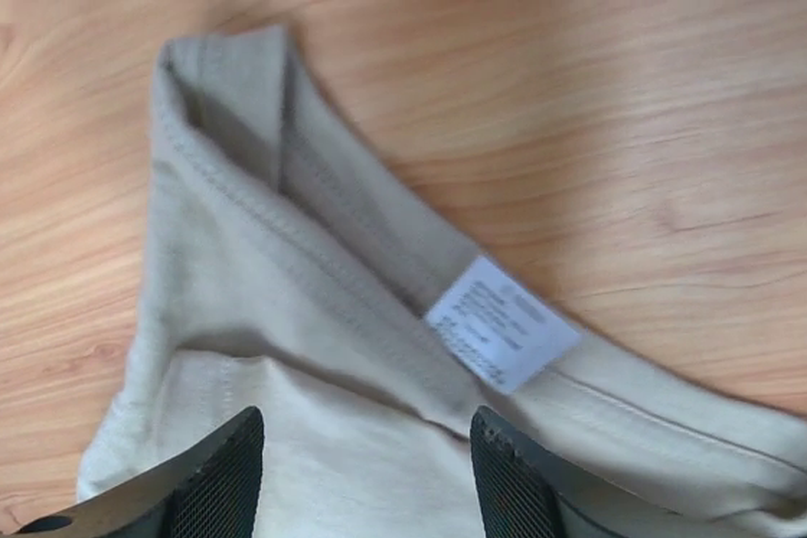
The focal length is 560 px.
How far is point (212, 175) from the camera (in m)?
0.137
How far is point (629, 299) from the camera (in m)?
0.140
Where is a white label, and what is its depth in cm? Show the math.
Position in the image: (500, 325)
Edge pixels: (451, 286), (544, 368)
Span in the image = √((544 - 451)² + (368 - 286)²) = 124 px
True span ≈ 3.3 cm
Depth = focal length × true span / span in the image = 560 × 3.3 / 124 = 14.9 cm
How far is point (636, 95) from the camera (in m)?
0.116
